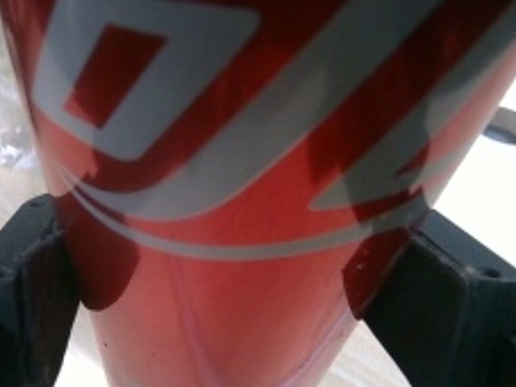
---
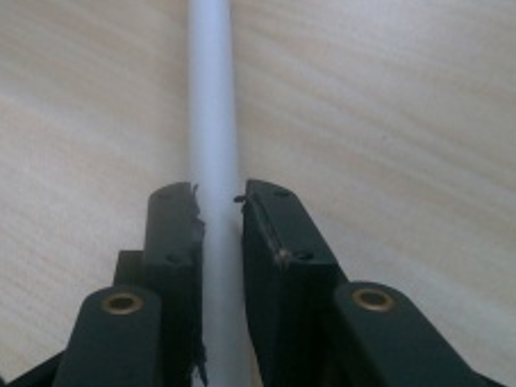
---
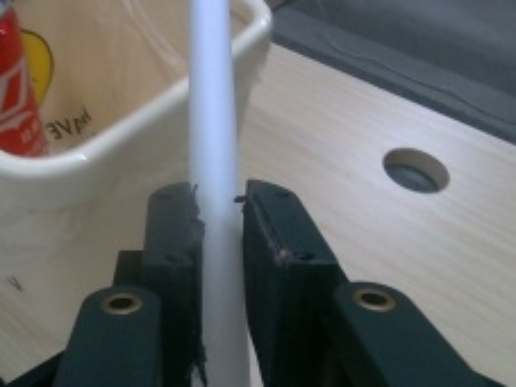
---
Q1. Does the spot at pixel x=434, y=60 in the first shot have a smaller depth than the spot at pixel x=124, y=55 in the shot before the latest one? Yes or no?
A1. yes

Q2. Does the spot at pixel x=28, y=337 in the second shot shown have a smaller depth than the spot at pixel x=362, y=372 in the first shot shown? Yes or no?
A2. yes

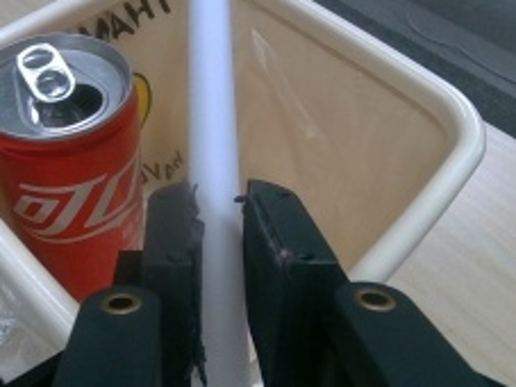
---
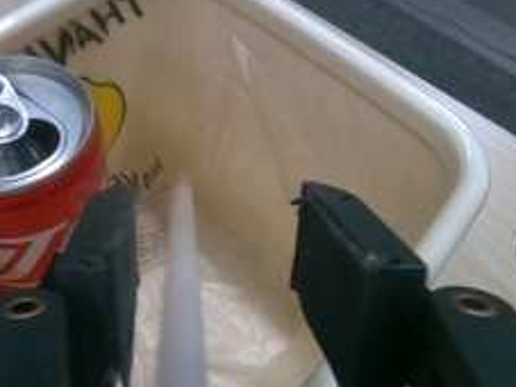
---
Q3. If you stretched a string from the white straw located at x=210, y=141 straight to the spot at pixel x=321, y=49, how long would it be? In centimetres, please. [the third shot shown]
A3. 170.6 cm

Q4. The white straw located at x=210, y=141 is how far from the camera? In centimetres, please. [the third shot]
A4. 10.9 cm

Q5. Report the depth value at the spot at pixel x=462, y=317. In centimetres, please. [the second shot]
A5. 12.3 cm

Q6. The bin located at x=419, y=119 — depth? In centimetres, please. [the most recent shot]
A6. 17.6 cm

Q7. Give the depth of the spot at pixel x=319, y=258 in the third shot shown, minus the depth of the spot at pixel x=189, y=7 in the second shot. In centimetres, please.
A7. -7.3 cm

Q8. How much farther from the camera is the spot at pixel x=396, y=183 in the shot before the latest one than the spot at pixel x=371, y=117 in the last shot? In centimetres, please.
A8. 3.5 cm

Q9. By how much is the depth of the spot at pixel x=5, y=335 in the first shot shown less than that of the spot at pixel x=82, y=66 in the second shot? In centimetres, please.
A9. 8.3 cm

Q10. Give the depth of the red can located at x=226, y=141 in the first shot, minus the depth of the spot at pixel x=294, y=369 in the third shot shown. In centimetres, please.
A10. -3.2 cm

